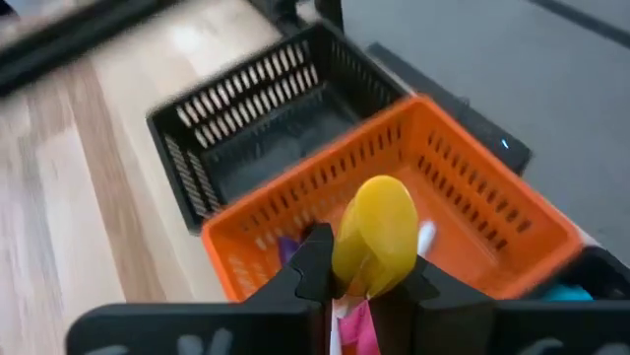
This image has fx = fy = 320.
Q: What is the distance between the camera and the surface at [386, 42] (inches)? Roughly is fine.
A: 58 inches
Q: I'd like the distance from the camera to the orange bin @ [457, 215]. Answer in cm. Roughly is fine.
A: 21 centimetres
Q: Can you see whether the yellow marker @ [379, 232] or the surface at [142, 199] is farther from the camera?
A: the surface at [142, 199]
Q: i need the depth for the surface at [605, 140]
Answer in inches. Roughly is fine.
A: 42 inches
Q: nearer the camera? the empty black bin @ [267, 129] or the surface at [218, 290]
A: the surface at [218, 290]
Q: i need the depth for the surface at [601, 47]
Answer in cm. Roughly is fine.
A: 125 centimetres
